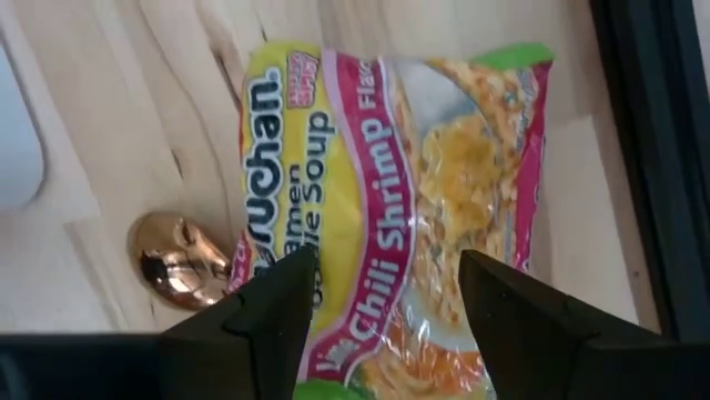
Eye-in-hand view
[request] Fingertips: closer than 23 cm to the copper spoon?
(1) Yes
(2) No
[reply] 1
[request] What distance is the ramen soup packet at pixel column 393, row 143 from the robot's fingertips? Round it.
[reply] 4 cm
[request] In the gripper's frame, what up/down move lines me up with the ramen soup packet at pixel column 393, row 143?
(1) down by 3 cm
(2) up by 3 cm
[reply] 2
